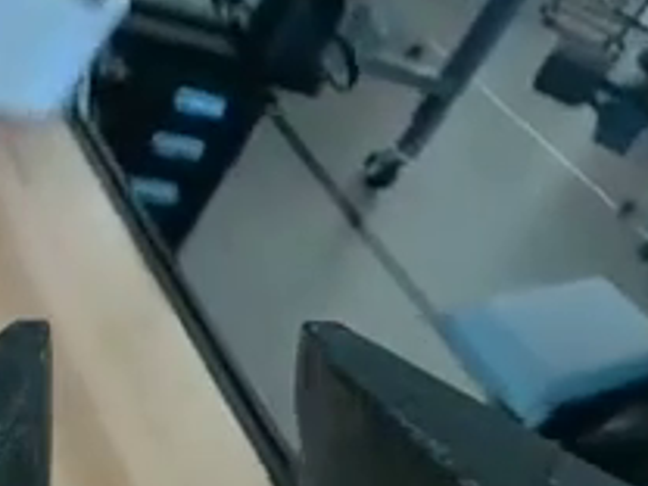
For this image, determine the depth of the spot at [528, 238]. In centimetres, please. 352.4 centimetres
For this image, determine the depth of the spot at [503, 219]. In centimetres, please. 357.0 centimetres
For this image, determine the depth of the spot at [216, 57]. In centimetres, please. 75.2 centimetres
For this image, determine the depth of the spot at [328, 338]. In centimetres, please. 10.3 centimetres
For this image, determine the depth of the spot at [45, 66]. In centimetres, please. 50.2 centimetres
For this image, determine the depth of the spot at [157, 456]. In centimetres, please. 38.7 centimetres
